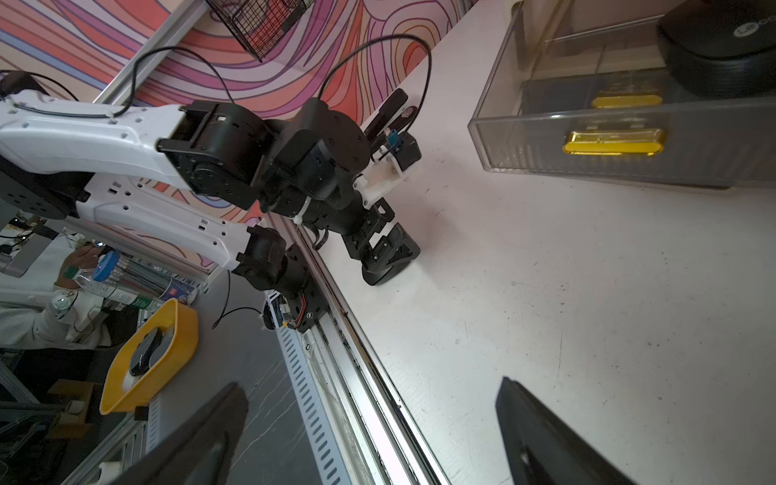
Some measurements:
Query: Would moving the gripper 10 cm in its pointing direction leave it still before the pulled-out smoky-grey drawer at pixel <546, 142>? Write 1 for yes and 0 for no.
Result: 1
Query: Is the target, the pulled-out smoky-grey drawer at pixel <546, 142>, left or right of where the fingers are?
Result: Right
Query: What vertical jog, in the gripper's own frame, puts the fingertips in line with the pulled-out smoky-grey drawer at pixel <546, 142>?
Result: 5.8 cm up
